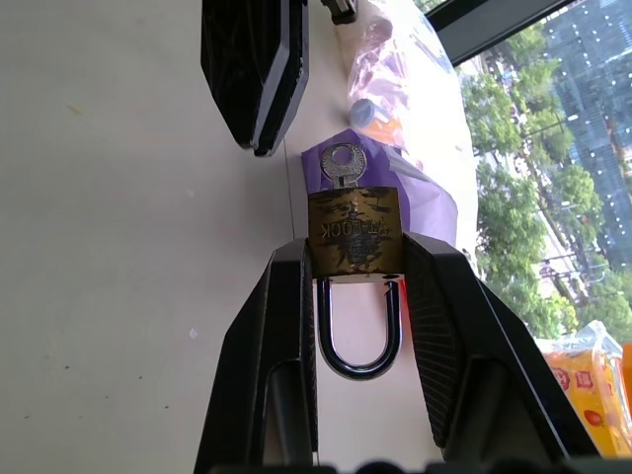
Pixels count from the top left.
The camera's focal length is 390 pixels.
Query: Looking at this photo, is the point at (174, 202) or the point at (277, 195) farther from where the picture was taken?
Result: point at (277, 195)
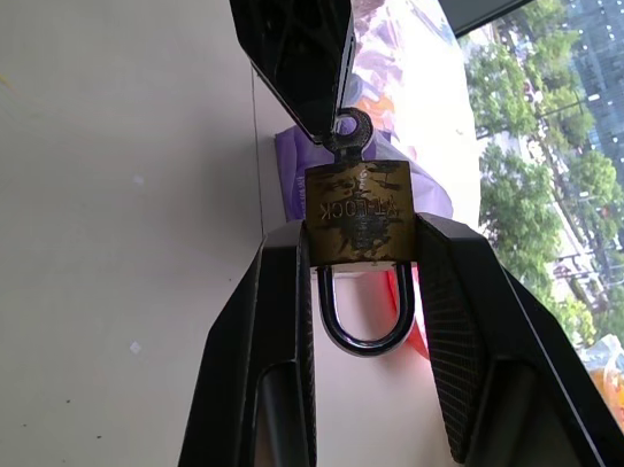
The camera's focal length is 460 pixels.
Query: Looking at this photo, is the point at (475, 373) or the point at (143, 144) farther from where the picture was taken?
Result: point at (143, 144)
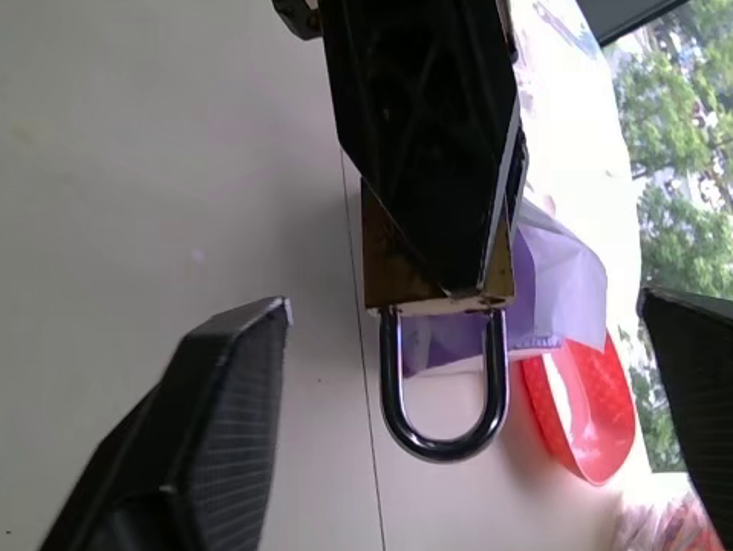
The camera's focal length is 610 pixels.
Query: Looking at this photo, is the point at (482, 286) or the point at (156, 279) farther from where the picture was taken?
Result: point at (156, 279)
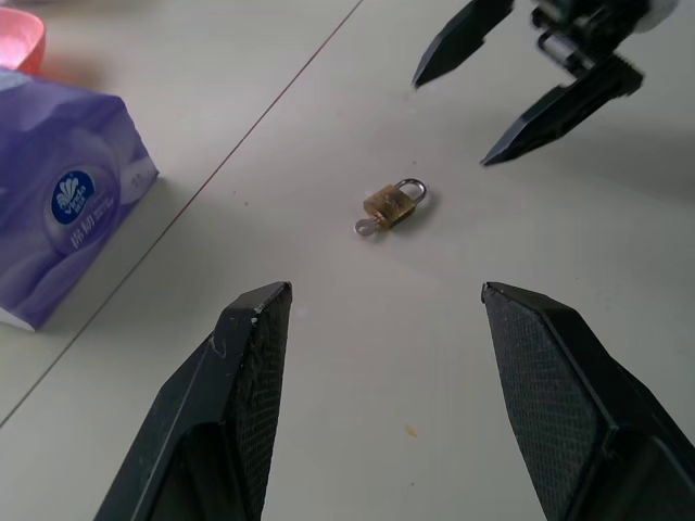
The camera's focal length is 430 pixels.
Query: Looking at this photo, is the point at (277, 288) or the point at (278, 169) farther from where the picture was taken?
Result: point at (278, 169)
